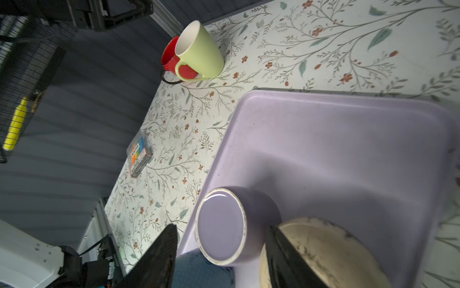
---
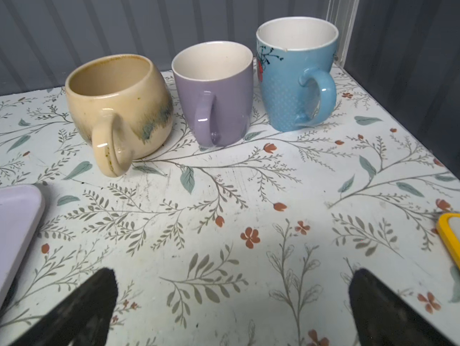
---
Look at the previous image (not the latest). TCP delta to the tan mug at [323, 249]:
Right by 78 mm, down by 35 mm and forward by 11 mm.
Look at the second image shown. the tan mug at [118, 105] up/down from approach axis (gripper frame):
Up by 19 mm.
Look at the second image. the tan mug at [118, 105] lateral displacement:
Left by 100 mm.
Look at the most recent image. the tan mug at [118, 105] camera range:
215 mm.
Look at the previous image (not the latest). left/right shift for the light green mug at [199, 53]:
Left by 45 mm.
